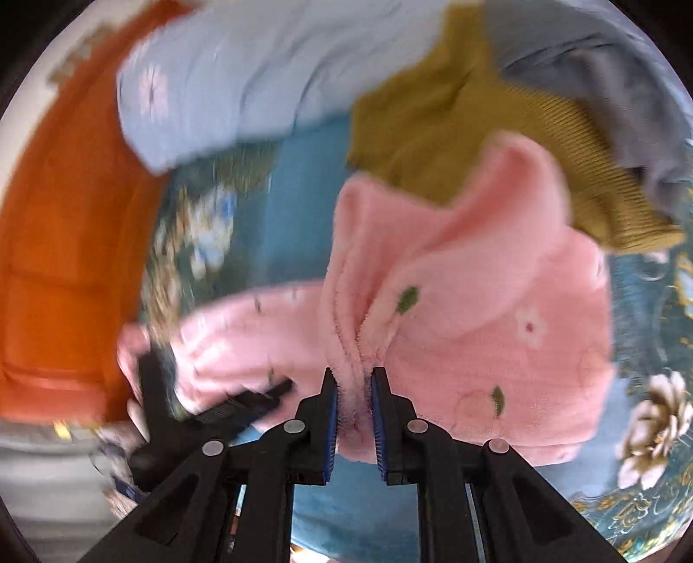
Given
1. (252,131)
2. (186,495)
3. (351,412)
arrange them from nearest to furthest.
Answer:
(186,495) < (351,412) < (252,131)

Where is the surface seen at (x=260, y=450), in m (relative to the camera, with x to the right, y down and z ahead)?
(-0.026, 0.044, 0.067)

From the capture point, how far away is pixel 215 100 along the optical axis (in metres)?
0.381

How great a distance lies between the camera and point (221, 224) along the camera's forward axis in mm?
462

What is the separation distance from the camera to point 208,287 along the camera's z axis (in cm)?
45.3

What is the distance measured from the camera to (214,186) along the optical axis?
50.0 centimetres

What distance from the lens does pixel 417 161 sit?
269mm

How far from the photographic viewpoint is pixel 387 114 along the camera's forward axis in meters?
0.304

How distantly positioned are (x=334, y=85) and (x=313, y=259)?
12.04 inches

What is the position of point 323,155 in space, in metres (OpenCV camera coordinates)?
(-0.042, -0.233, 0.379)

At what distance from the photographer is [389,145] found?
0.292m

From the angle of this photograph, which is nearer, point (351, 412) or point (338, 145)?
point (351, 412)

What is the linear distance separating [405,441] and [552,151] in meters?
0.269

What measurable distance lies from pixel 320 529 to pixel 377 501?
4.72 inches

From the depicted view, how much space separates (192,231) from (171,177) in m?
0.323

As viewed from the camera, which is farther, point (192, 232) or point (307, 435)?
point (192, 232)

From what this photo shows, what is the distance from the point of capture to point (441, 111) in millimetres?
263
